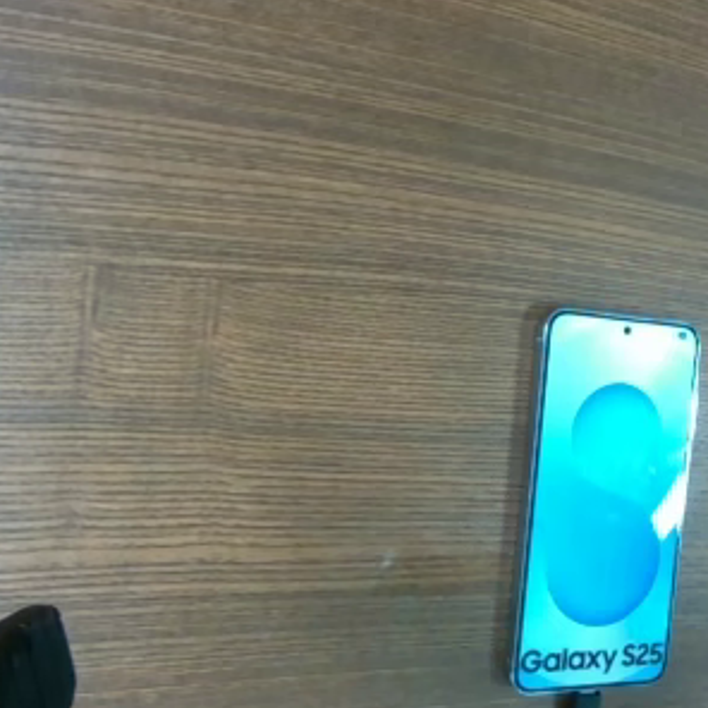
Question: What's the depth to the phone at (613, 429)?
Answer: 30.1 cm

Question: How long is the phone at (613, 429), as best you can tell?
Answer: 14.5 cm

